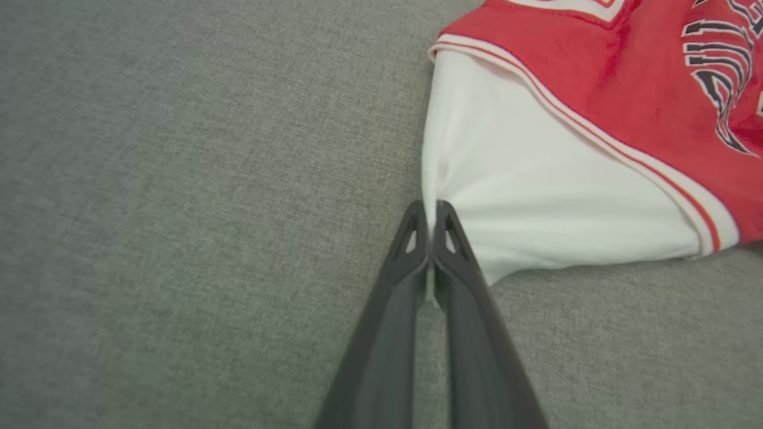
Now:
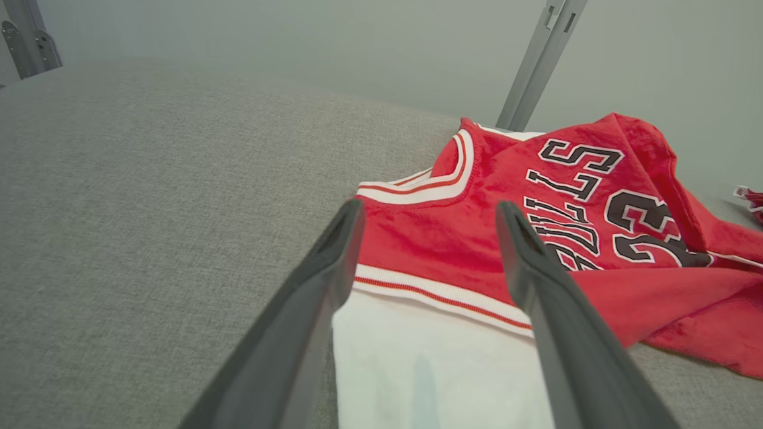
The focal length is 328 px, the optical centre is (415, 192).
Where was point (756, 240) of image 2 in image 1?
out of view
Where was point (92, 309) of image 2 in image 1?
[232, 70]
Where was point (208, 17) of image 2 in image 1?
out of view
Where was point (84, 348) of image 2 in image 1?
[229, 104]
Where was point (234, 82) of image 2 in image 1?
out of view
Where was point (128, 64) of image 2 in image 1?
out of view
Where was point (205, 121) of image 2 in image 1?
out of view
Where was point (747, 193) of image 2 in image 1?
out of view
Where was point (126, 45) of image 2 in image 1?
out of view
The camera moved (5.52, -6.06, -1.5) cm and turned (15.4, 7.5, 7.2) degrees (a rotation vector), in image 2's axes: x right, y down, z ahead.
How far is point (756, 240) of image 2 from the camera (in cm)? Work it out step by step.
Same point in image 1: out of view, so can't triangulate
Depth ≈ 25.5 cm
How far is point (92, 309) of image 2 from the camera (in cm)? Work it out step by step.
Same point in image 1: (232, 70)
Lens distortion: too large to triangulate
Depth ≈ 14.9 cm
